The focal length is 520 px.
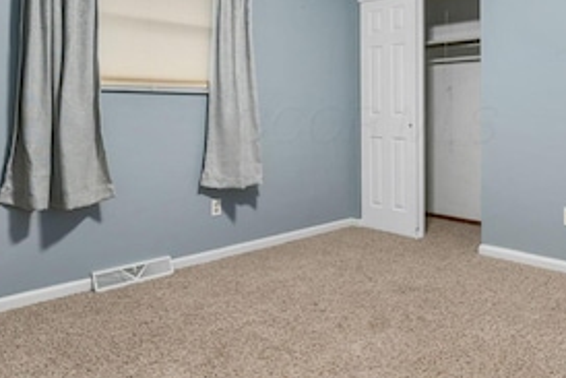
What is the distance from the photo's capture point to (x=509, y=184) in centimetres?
345

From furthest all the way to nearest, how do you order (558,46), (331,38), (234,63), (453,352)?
(331,38)
(234,63)
(558,46)
(453,352)

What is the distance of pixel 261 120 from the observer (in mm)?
3991

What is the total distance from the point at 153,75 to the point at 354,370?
2214mm

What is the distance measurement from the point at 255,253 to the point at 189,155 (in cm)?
86

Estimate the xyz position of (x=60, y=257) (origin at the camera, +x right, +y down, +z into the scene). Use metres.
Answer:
(-1.17, 0.34, 3.18)

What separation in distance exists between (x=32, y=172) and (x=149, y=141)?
0.73 m

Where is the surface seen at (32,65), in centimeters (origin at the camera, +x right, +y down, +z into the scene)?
(-124, -66, 285)

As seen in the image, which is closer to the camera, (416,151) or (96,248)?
(96,248)

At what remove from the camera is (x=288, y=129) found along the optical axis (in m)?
4.15

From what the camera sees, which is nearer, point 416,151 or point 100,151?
point 100,151

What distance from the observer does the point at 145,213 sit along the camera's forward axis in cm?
349

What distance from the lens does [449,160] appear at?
4.94m

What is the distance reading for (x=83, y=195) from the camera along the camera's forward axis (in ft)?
10.1

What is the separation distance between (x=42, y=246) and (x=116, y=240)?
0.40 metres

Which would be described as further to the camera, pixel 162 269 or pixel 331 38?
pixel 331 38

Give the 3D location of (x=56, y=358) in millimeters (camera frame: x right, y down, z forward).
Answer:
(-893, 668, 2444)

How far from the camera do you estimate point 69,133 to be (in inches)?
119

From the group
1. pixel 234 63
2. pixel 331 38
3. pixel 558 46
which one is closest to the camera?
pixel 558 46

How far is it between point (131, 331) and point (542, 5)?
119 inches

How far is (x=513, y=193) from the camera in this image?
3.43 meters

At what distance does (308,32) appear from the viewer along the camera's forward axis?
13.7ft

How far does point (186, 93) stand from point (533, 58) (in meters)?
2.33
